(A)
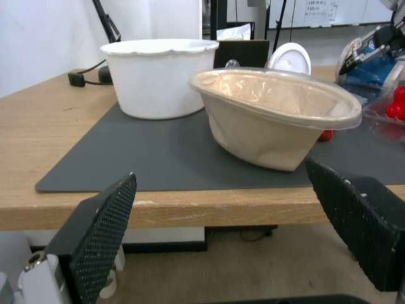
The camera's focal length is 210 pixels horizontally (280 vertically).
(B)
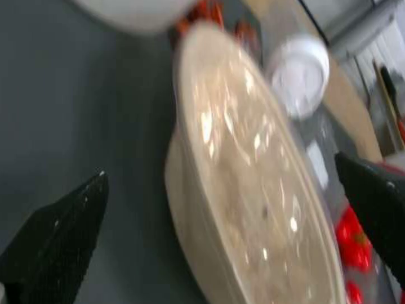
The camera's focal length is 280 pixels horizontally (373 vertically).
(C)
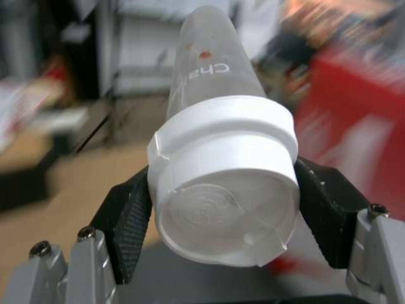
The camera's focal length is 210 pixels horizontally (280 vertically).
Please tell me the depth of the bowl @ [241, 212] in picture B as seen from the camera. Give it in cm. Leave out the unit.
24.1
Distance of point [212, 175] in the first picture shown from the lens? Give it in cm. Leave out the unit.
24.3
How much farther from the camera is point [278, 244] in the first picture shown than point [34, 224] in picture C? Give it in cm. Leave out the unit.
84.0
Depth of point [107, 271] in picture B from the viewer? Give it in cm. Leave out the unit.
17.4
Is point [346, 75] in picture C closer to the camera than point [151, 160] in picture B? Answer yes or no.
No
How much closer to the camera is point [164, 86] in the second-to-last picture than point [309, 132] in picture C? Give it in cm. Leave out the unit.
5.8
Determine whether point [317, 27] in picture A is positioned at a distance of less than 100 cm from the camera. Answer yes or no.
No
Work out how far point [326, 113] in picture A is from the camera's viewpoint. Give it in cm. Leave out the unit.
23.4
